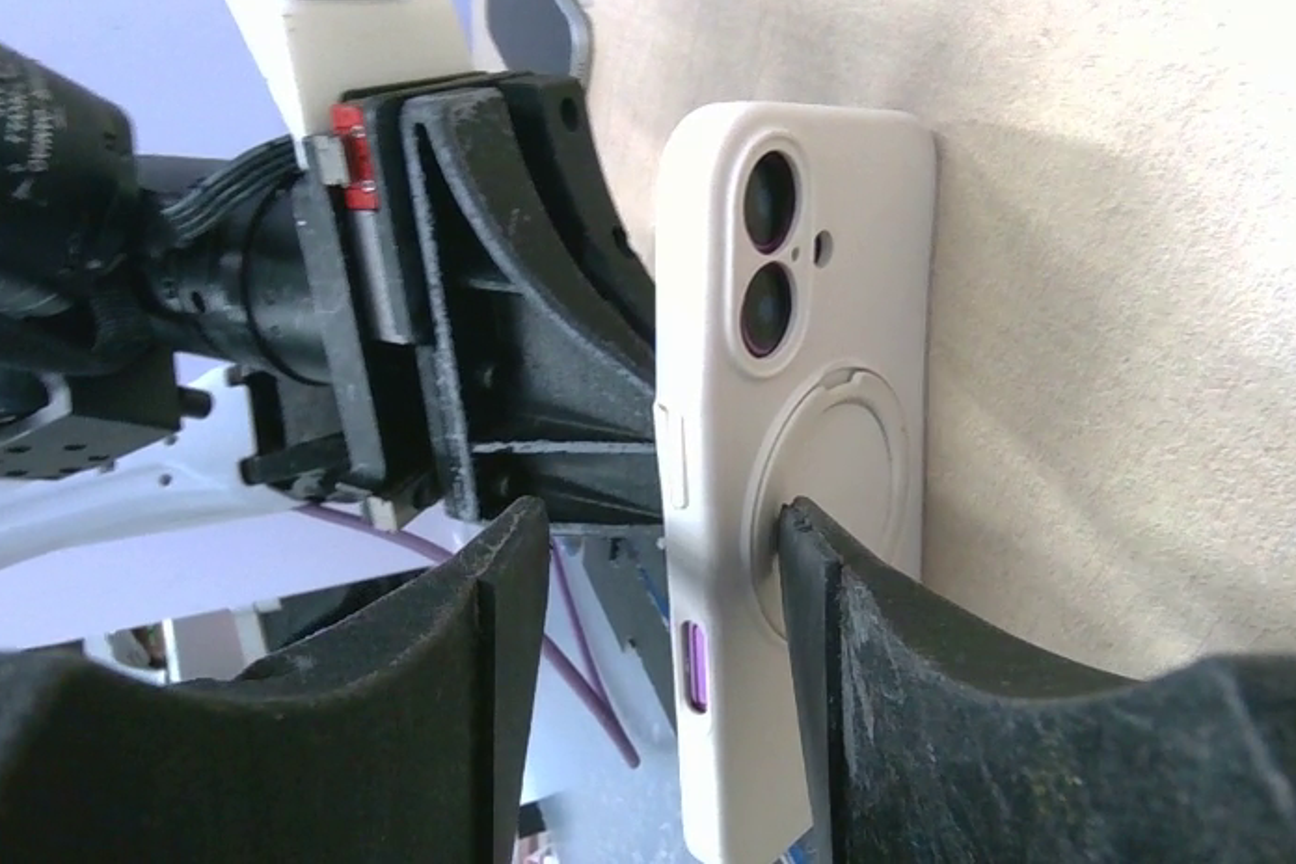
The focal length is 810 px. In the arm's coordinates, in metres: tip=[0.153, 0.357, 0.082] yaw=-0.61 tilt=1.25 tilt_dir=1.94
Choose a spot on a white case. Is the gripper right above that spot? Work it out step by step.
White case: pixel (792, 425)
Spot straight below the gripper: (885, 474)
Error right in the image ≈ 0.009 m (measured parallel to the ground, though from here the point appears left of the landing spot)
Error up in the image ≈ 0.017 m
Image right, in the arm's axes = (cos(yaw), sin(yaw)) = (cos(-0.61), sin(-0.61)) = (0.820, -0.573)
Image up, in the arm's axes = (-sin(yaw), cos(yaw)) = (0.573, 0.820)
Move = error right × image right + error up × image up = 0.009 × (0.820, -0.573) + 0.017 × (0.573, 0.820) = (0.017, 0.009) m
New position = tip + move = (0.153, 0.357) + (0.017, 0.009) = (0.170, 0.366) m
Distance to move = √(0.017² + 0.009²) = 0.019 m
Lined up (within 0.02 m)? 0.019 < 0.02, so yes
